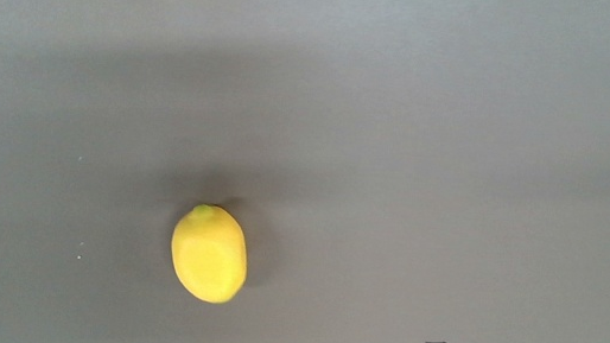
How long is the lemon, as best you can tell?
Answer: 8.6 cm end to end.
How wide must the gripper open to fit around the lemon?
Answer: 6.1 cm
